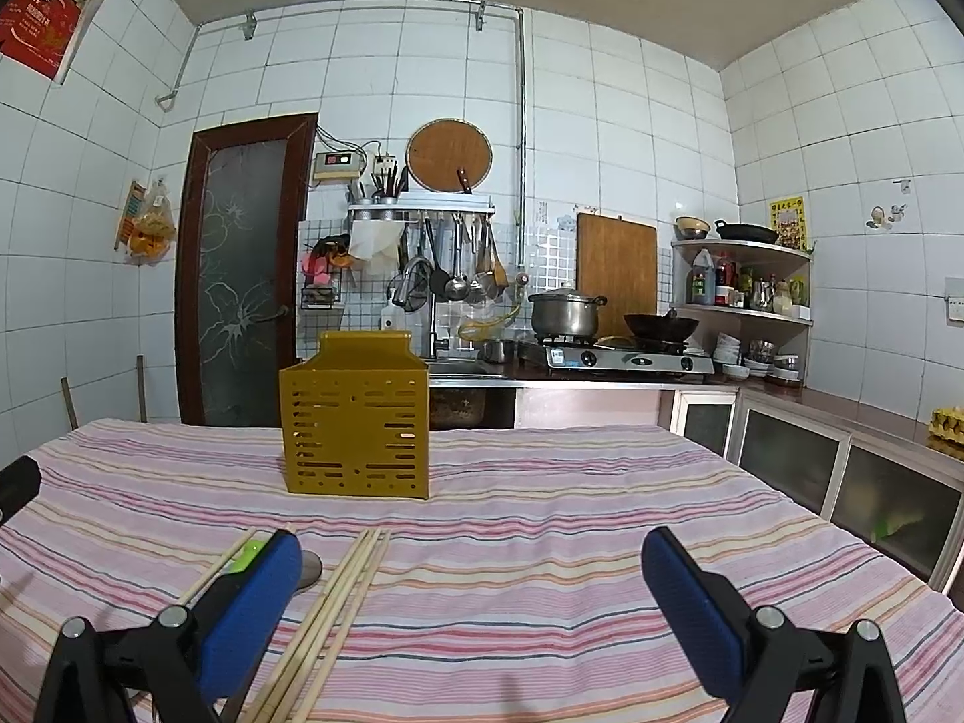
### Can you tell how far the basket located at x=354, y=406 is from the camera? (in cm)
38.8 cm

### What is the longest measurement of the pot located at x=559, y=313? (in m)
0.235 m

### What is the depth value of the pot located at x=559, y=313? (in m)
1.359 m

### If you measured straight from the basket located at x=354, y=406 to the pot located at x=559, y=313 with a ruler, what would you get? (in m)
1.106 m

